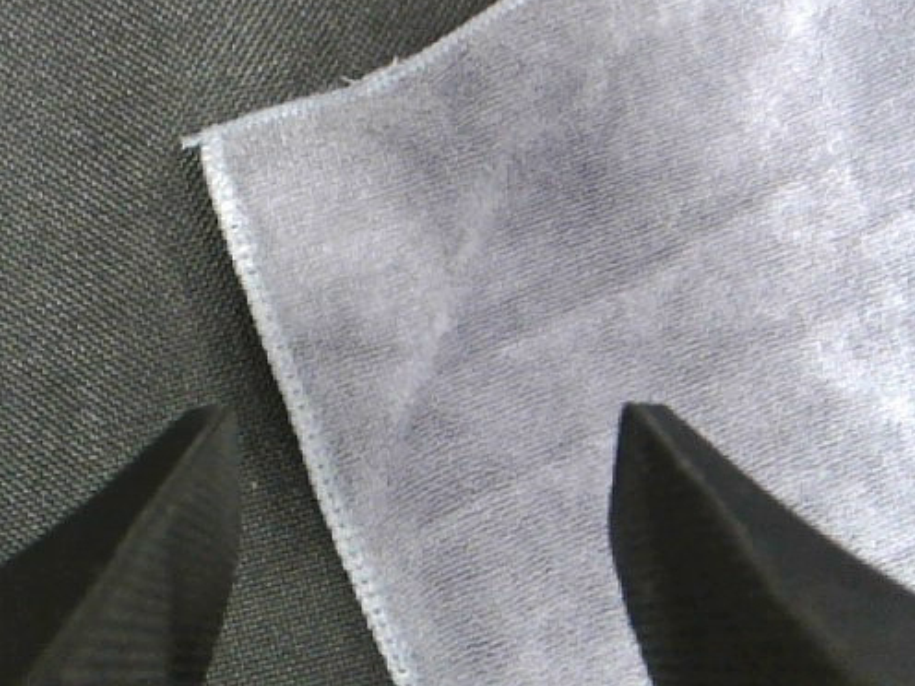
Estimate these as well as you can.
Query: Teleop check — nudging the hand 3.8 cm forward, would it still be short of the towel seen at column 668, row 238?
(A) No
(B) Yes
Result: (B) Yes
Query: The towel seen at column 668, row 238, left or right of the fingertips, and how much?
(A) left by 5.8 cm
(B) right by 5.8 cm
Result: (B) right by 5.8 cm
